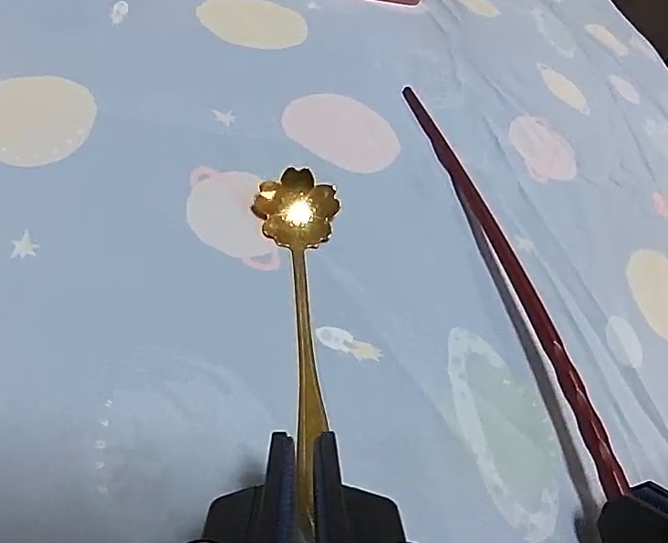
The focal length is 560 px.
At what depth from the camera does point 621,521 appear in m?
0.14

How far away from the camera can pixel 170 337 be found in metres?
0.15

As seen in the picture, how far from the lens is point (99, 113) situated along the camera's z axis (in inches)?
7.48

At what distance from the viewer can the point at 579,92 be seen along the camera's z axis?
1.057 ft

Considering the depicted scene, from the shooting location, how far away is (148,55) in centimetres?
21.6

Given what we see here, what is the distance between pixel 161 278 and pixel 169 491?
0.207 ft

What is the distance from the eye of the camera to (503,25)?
34.1 cm

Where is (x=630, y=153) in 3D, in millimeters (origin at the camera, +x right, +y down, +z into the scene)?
(180, -73, 302)

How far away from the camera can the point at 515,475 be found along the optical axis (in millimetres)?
160

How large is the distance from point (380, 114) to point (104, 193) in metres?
0.12

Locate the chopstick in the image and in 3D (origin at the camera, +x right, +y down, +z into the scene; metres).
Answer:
[529, 297], at (0.072, 0.009, 0.199)

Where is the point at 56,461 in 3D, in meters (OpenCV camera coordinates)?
(-0.069, 0.047, 0.122)

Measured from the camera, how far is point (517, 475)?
0.527 ft

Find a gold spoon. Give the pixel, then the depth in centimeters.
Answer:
(303,294), 17.4 centimeters

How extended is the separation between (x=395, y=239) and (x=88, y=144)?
0.374ft

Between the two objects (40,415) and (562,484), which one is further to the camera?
(562,484)

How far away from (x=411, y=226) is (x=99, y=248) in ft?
0.36

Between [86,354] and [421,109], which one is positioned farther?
[421,109]

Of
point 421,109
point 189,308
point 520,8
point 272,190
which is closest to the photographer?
point 189,308
